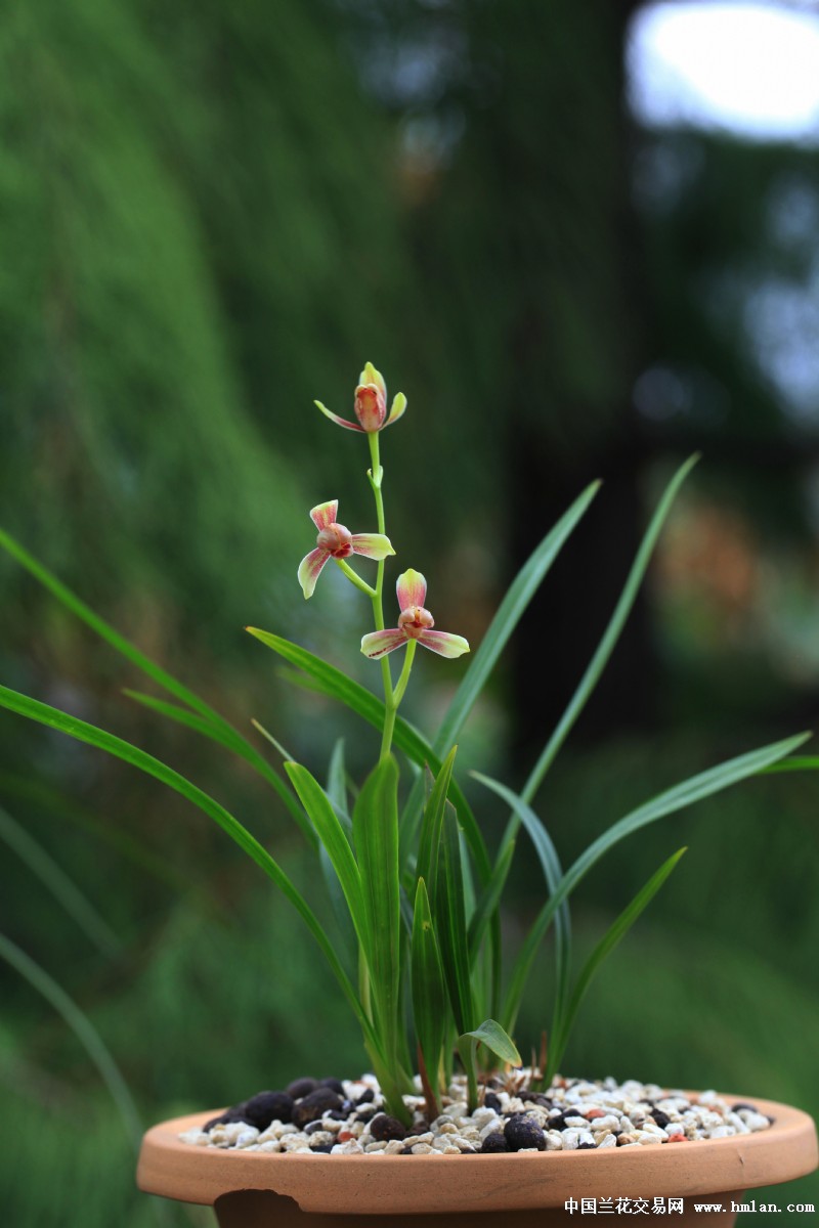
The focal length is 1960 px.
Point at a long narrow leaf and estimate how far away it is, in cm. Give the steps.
Location: (609, 633)
Edges: (528, 800), (695, 454)
Size in pixels = √((695 - 528)² + (800 - 454)²) = 384 px
Physical size ≈ 17.0 cm
Distance from the camera = focal length · physical size / size in pixels = 1960 · 17.0 / 384 = 86.8 cm
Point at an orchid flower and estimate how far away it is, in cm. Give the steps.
Location: (413, 624)
Edges: (364, 634), (468, 645)
Size in pixels = √((468 - 364)² + (645 - 634)²) = 105 px
Physical size ≈ 3.8 cm
Distance from the camera = focal length · physical size / size in pixels = 1960 · 3.8 / 105 = 70.9 cm
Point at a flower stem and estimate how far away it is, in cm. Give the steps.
Location: (380, 573)
Edges: (373, 431), (382, 755)
Size in pixels = √((382 - 373)² + (755 - 431)²) = 324 px
Physical size ≈ 12.4 cm
Distance from the camera = focal length · physical size / size in pixels = 1960 · 12.4 / 324 = 75.0 cm
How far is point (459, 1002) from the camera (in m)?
0.786
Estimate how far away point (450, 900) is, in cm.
77.0
